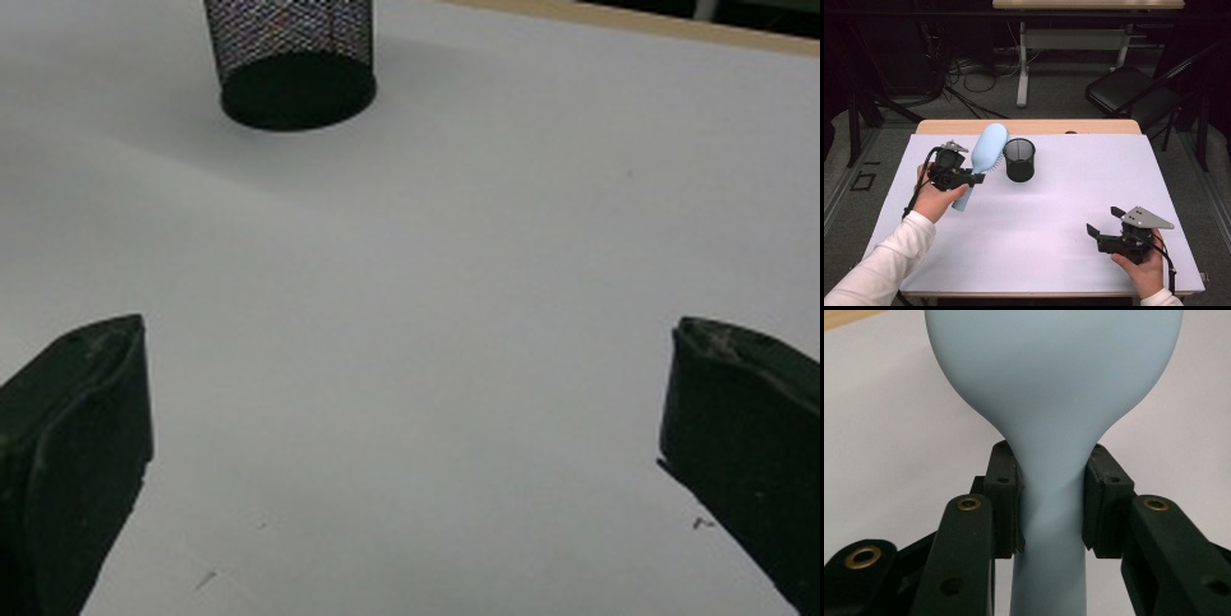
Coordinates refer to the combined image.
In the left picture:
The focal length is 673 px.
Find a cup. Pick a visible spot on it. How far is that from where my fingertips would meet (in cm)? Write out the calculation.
Where the fingertips would meet: pixel (399, 348), depth ≈ 11.2 cm
Cup: pixel (291, 25), depth ≈ 29.6 cm
Forward = object depth − fingertip depth = 29.6 − 11.2 = 18.4 cm
Right of the fingertips ≈ -3.3 cm
Down from the fingertips ≈ -13.2 cm
Distance = √(forward² + right² + down²) = √(18.4² + (-3.3)² + (-13.2)²) = 22.9 cm
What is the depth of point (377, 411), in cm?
20.3
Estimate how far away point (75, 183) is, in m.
0.308
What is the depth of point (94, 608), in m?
0.165
